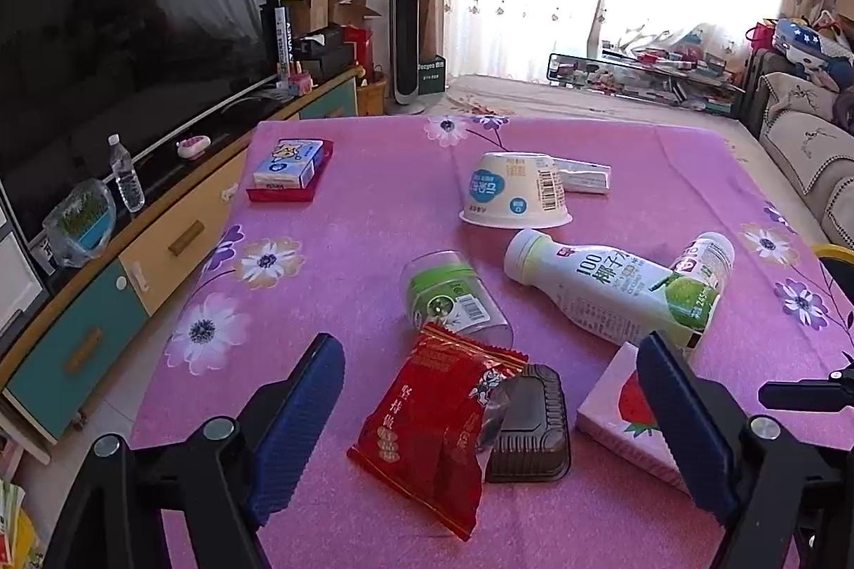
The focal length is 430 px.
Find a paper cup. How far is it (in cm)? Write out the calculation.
Position in the image: (514, 189)
Edge pixels: (467, 191), (563, 191)
Span in the image = 563 - 467 = 96 px
Physical span ~ 7.6 cm
Depth = focal length * physical span / span in the image = 430 * 7.6 / 96 = 34.0 cm
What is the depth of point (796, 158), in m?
1.574
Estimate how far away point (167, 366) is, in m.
0.228
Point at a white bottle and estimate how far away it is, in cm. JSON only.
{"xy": [615, 293], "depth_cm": 25.3}
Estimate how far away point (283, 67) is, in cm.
170.0
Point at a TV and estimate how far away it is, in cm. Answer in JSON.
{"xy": [175, 43], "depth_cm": 117.6}
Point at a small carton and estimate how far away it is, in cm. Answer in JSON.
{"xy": [288, 170], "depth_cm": 38.7}
